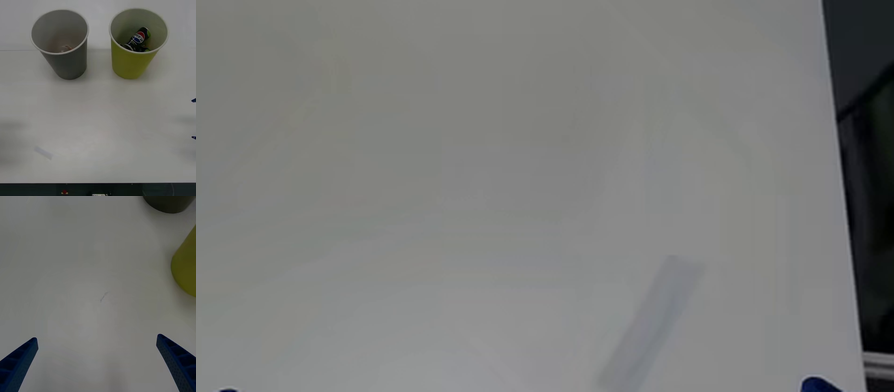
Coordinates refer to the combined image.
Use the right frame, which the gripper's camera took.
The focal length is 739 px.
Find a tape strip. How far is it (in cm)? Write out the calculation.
Location: (650, 322)
Edge pixels: (635, 318), (666, 337)
Apparent size = √((666 - 635)² + (337 - 318)²) = 36 px
True size ≈ 1.9 cm
Distance = focal length · true size / apparent size = 739 · 1.9 / 36 = 39.0 cm
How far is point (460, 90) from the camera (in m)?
0.430
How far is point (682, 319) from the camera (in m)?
0.375
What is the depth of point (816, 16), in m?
0.470
